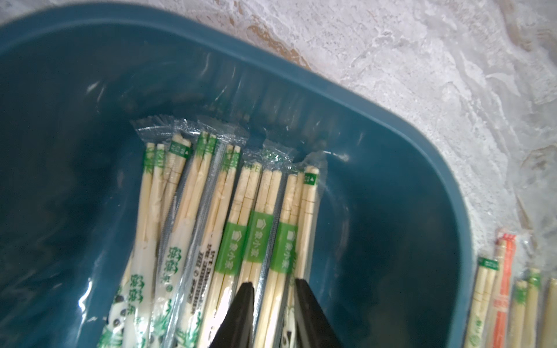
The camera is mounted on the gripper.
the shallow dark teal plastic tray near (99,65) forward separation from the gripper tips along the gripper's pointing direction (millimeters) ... 8
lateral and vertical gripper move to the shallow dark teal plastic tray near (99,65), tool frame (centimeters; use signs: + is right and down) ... -5.5, -9.0
